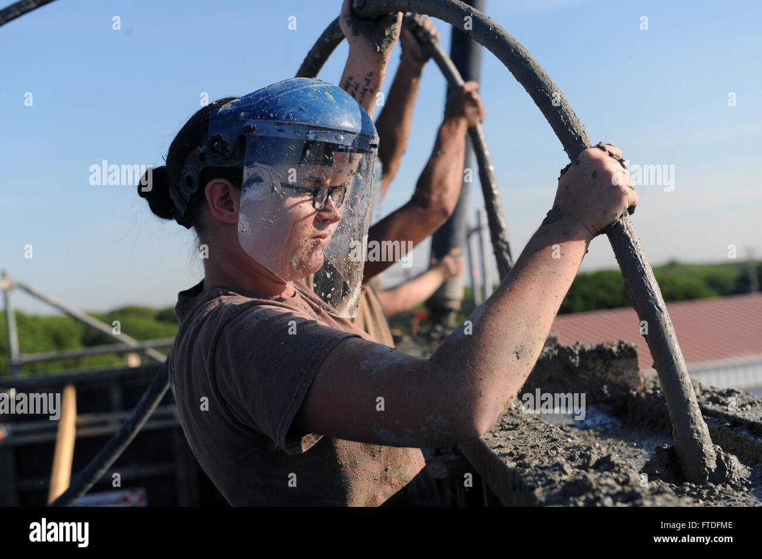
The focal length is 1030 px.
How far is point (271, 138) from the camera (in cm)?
164.0
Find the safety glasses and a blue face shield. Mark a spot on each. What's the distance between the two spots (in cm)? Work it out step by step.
Safety glasses: at (320, 194), depth ≈ 167.4 cm
Blue face shield: at (297, 183), depth ≈ 165.2 cm
Offset in the image plane ≈ 4.0 cm
Depth offset = 167.4 - 165.2 = 2.2 cm
Distance = sqrt(offset in the image plane^2 + depth offset^2) = sqrt(4.0^2 + 2.2^2) = 4.6 cm
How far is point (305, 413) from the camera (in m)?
1.436
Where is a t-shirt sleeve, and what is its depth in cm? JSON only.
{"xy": [273, 370], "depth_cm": 144.0}
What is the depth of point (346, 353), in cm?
143.2
